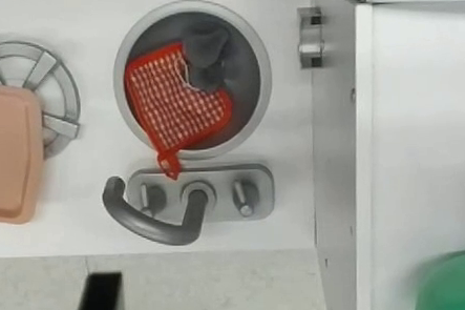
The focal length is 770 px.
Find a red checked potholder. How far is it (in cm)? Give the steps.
Pixel: (182, 114)
Edges: (129, 62), (202, 139)
Apparent size = √((202 − 129)² + (139 − 62)²) = 106 px
True size ≈ 11.2 cm
Depth = focal length × true size / apparent size = 770 × 11.2 / 106 = 81.4 cm
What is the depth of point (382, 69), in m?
0.41
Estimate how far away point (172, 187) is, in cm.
82.3
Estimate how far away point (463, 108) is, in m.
0.41
